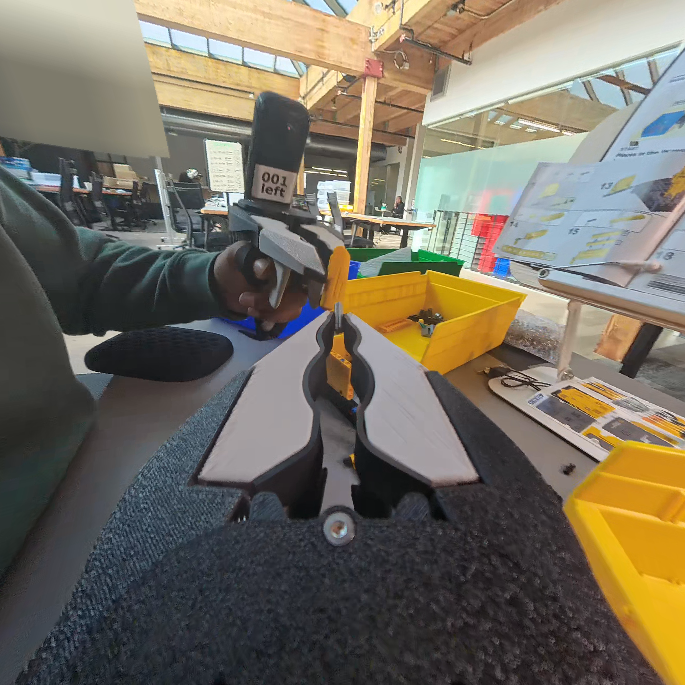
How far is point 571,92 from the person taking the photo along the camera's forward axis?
12.028ft

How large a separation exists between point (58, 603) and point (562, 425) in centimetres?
46.6

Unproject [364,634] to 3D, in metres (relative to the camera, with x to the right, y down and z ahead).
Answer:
(0.003, 0.041, 0.040)

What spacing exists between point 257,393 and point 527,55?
18.112 ft

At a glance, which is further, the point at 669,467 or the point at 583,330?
the point at 583,330

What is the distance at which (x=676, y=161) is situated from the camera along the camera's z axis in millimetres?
275

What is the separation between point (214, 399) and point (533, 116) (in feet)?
19.07

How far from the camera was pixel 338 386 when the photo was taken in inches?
12.68

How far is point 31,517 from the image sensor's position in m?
0.18

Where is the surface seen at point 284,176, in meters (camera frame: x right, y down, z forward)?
(-0.054, -0.155, 0.267)

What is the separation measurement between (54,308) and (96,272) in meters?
0.05

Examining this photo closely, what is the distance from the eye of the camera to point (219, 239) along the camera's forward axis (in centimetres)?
302.1

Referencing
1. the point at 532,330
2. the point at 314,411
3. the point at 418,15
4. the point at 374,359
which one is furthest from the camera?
the point at 418,15

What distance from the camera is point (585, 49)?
9.967 feet

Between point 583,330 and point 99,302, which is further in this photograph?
point 583,330

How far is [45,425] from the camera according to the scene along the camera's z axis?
8.43 inches

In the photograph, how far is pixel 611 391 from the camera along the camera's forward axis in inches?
16.83
